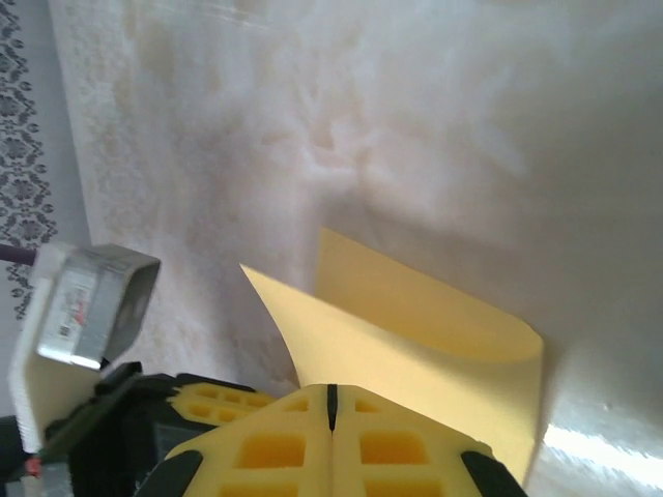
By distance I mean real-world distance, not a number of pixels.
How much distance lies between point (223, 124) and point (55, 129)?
1.815ft

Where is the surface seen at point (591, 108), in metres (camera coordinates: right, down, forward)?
(0.053, -0.030, 0.083)

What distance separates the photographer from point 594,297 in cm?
8.8

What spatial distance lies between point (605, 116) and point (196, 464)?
3.87 inches

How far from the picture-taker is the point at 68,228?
0.623m

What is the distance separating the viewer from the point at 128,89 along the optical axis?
32.9 cm

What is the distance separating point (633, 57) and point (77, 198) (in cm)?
71.5

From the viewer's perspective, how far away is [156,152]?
0.298 meters

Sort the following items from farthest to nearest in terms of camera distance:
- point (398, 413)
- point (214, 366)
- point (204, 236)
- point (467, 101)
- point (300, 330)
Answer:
1. point (214, 366)
2. point (204, 236)
3. point (300, 330)
4. point (467, 101)
5. point (398, 413)

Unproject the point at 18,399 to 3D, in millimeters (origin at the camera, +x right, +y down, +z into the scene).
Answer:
(-108, 50, 139)

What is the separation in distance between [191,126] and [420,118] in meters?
0.170

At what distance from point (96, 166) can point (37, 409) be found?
409mm

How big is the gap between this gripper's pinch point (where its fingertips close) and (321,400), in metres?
0.013

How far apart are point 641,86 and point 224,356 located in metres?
0.243

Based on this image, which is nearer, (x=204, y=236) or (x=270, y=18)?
(x=270, y=18)

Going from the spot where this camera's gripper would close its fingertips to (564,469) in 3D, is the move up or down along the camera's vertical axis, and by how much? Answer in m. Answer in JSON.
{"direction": "down", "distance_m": 0.018}

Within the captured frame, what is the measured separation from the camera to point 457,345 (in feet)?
0.386

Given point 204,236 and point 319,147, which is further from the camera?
point 204,236

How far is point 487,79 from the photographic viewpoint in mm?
99

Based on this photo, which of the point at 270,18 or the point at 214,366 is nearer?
the point at 270,18

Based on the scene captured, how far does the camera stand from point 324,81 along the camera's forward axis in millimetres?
144

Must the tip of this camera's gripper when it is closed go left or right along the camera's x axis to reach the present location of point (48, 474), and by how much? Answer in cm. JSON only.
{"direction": "left", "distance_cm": 9.1}

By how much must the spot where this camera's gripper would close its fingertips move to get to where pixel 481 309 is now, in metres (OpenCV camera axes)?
(0.040, -0.020, 0.017)

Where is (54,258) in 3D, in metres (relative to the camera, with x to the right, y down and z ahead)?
(-0.101, 0.002, 0.146)

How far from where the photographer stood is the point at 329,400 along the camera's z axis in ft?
0.267

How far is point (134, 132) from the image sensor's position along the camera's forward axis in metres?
0.336

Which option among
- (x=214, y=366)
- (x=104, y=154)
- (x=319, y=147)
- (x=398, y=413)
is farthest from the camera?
(x=104, y=154)
